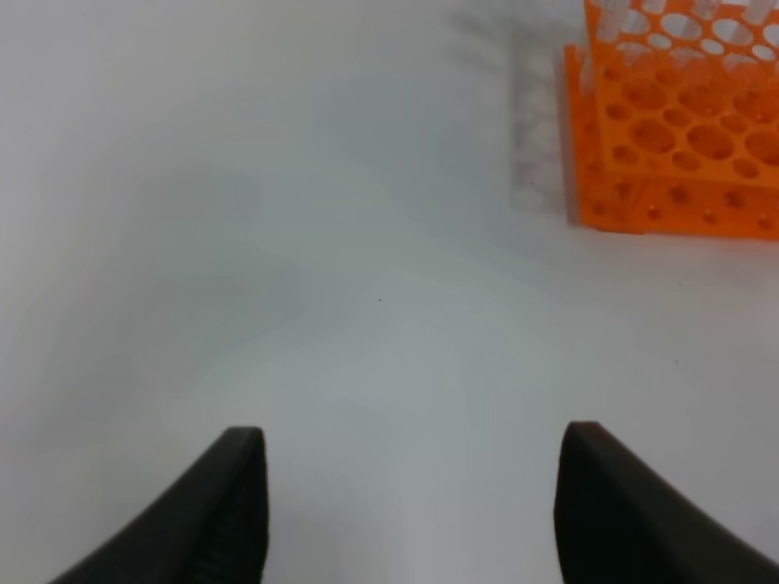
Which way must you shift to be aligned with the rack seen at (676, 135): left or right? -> Right
